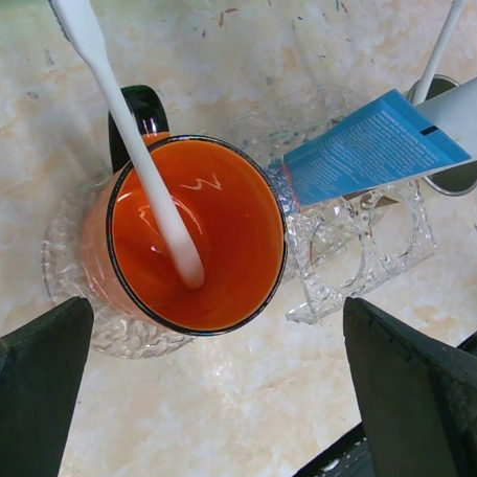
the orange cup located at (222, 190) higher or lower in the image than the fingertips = Higher.
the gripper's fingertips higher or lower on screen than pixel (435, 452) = Higher.
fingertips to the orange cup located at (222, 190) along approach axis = 9.2 cm.
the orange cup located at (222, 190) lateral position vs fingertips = 0.3 cm to the right.
